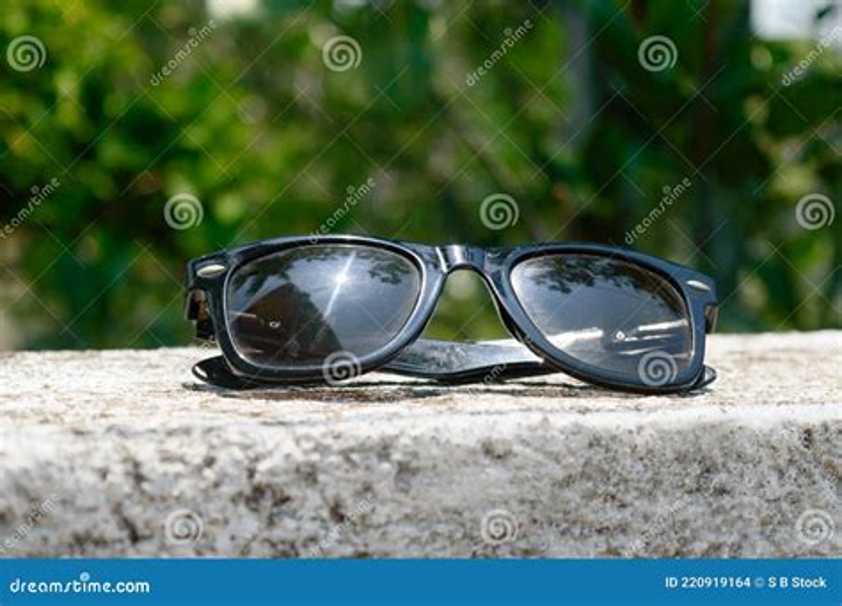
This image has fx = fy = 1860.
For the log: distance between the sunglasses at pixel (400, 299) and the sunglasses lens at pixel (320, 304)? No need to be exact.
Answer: 2 cm
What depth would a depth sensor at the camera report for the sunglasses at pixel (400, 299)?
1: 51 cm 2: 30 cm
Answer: 1
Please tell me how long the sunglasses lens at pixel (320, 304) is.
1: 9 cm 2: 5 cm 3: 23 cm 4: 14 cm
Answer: 2
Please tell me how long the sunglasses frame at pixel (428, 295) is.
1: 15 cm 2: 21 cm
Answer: 1
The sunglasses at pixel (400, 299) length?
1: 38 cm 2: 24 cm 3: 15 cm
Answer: 3
